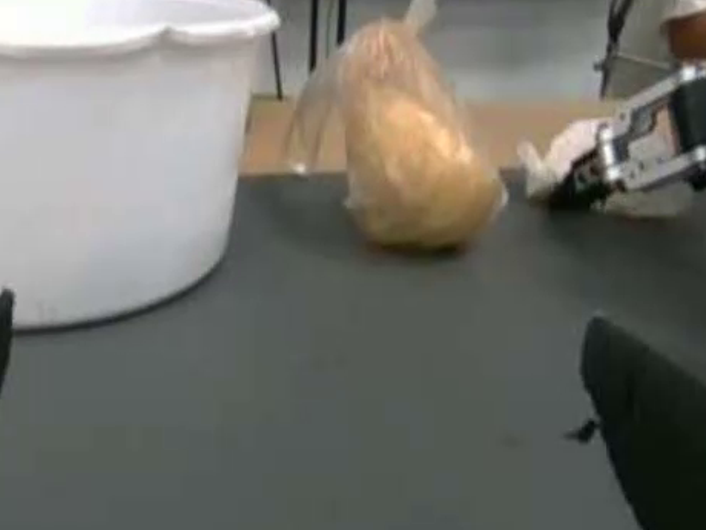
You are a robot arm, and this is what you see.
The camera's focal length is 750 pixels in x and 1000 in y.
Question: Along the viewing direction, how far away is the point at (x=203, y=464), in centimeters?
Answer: 22.9 cm from the camera.

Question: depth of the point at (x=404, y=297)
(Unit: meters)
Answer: 0.354 m from the camera.

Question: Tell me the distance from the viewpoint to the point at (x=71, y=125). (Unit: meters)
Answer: About 0.264 m.

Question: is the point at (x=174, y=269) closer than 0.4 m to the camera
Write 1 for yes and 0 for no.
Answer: 1

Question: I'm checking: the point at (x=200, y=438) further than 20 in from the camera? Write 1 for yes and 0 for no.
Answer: 0

